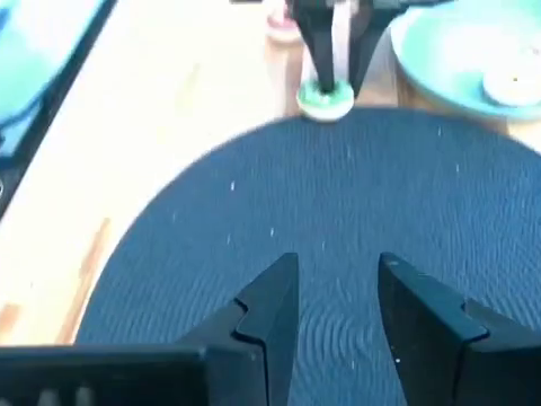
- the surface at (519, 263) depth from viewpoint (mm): 219
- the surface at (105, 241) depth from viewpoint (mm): 279
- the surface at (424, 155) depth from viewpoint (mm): 273
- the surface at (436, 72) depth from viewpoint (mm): 306
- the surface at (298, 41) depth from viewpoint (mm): 364
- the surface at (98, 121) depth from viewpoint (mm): 346
